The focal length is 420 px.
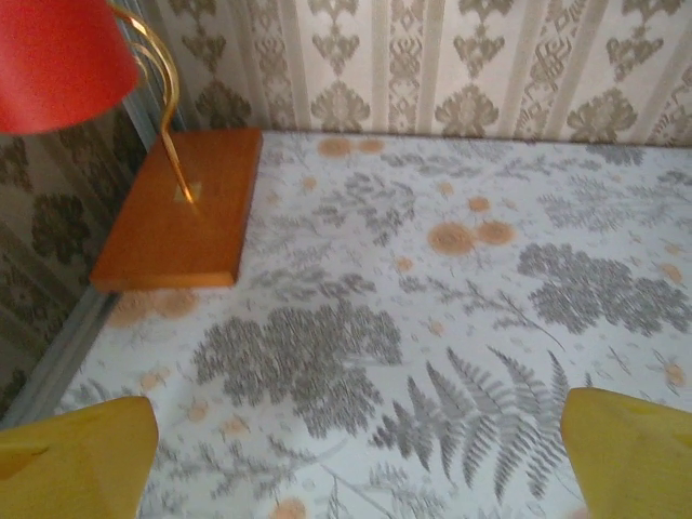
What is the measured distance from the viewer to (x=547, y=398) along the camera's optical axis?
28.1cm

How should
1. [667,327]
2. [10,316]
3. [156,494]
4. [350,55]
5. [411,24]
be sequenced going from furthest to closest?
[350,55] → [411,24] → [10,316] → [667,327] → [156,494]

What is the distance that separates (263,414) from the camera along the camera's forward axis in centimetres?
28.4

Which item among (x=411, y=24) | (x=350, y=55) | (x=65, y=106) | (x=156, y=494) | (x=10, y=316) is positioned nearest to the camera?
(x=65, y=106)

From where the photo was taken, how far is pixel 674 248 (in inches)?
14.10

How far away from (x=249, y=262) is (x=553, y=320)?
0.253 m

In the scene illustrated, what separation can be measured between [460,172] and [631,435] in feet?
1.282

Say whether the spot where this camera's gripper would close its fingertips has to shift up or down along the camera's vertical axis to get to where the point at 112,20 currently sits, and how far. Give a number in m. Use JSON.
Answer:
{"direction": "up", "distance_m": 0.162}

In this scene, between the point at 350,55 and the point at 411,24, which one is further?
the point at 350,55

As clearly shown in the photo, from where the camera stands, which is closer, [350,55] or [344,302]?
[344,302]

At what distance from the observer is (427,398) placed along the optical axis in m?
0.286

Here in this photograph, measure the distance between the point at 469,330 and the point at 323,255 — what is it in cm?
13.8

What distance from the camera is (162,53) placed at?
1.010 ft

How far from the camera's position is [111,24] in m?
0.217

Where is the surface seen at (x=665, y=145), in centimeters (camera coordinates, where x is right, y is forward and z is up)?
(34.5, 45.5, 12.5)

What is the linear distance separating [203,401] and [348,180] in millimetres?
254

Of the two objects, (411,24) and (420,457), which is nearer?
(420,457)

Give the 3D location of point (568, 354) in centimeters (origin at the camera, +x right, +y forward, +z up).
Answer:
(15.7, 30.1, -6.8)

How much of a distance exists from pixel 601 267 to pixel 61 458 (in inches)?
15.08

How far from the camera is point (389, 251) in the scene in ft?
1.220

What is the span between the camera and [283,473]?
10.24 inches

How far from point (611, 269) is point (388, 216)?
195mm

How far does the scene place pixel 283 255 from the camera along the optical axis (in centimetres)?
37.5

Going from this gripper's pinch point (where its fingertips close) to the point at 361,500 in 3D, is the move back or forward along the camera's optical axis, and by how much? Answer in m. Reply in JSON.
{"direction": "forward", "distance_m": 0.155}

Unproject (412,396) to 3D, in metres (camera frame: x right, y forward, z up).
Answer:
(0.043, 0.287, -0.093)

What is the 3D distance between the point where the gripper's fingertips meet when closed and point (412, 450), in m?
0.195

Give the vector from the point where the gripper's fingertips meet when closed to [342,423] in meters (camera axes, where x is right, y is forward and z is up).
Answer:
(-0.007, 0.184, -0.074)
